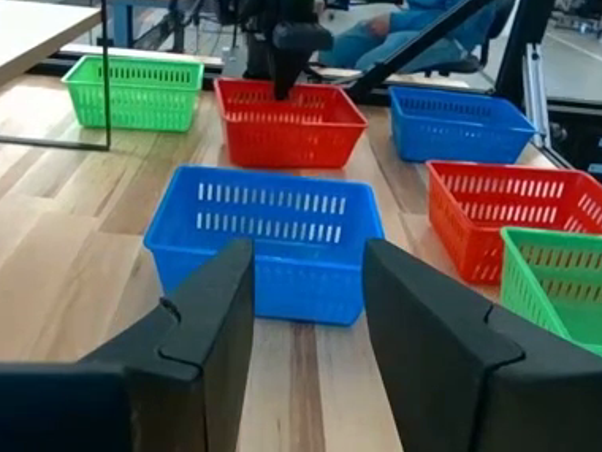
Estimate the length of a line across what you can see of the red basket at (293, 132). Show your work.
Real size: about 15.2 cm
Edges: (224, 123), (365, 123)
Size in the image = 365 - 224 = 141 px
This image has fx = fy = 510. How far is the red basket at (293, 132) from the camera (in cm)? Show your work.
Distance = focal length * real size / size in the image = 510 * 15.2 / 141 = 55.0 cm
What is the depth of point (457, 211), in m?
0.40
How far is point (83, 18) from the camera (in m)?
0.44
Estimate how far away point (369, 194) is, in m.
0.39
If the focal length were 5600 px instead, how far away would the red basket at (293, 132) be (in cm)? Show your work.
Distance = focal length * real size / size in the image = 5600 * 15.2 / 141 = 603.7 cm
